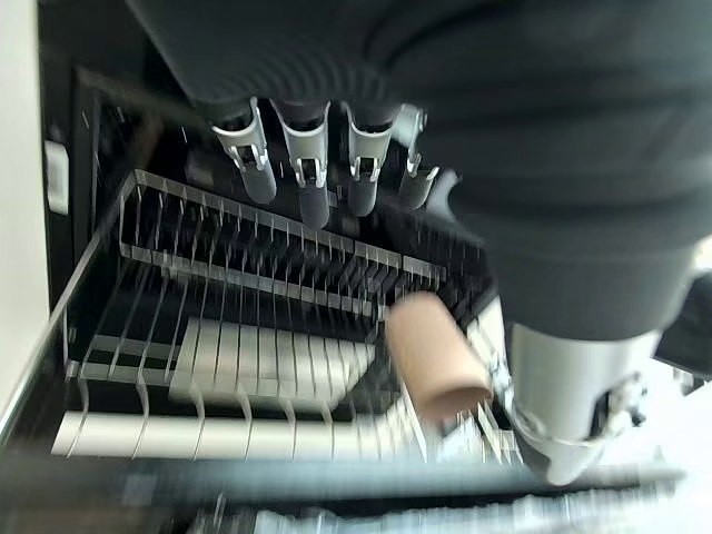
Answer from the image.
Could you estimate how far the surface at [591, 353] is from the camera?
=> approx. 3 inches
Guess how far the surface at [188, 254] is from the lens.
=> approx. 17 inches
Estimate the distance from the camera to the surface at [238, 108].
=> approx. 4 inches
